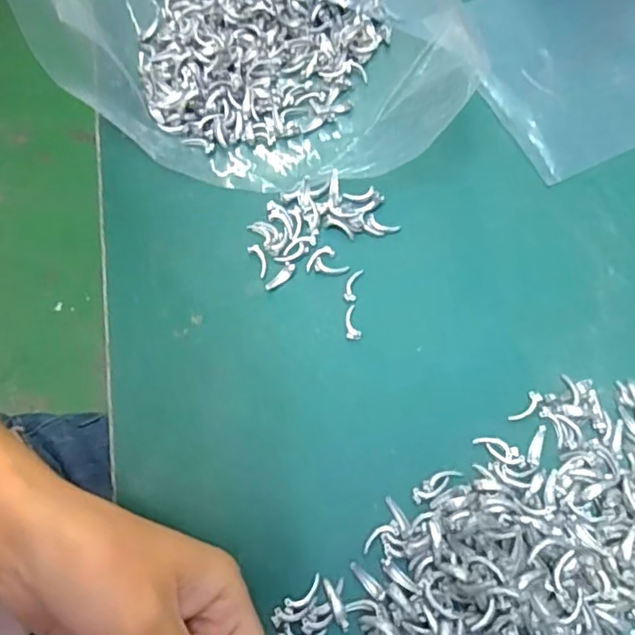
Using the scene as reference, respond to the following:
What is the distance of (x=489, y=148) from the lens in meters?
0.368

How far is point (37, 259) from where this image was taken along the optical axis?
114.6 cm

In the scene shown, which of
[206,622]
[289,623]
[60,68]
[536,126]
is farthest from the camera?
[536,126]

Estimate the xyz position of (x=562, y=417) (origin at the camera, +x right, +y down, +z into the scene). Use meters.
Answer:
(0.122, 0.049, 0.306)

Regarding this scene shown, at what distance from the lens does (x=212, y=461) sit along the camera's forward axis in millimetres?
304

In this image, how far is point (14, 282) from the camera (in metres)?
1.144

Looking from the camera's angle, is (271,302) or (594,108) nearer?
(271,302)

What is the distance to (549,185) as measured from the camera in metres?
0.357

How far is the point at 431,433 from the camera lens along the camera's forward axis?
0.306 m

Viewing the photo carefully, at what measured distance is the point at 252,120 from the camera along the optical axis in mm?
369

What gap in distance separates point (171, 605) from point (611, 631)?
7.49 inches

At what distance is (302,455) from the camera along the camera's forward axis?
0.306 metres

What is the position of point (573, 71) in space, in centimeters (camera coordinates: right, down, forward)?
(17.0, -16.4, 39.2)

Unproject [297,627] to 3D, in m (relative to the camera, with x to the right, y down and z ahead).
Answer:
(-0.009, 0.135, 0.273)

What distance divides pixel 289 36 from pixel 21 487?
0.310 metres

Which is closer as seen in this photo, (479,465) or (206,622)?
(206,622)

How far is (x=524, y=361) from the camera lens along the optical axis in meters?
0.320

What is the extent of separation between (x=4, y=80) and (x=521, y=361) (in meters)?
1.434

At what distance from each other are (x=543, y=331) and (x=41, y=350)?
3.254 feet

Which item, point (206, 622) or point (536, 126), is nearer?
point (206, 622)

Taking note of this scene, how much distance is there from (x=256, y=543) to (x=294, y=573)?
2.2cm

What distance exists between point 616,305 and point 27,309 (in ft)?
3.489

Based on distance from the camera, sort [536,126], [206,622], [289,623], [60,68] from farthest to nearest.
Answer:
[536,126] > [60,68] > [289,623] > [206,622]
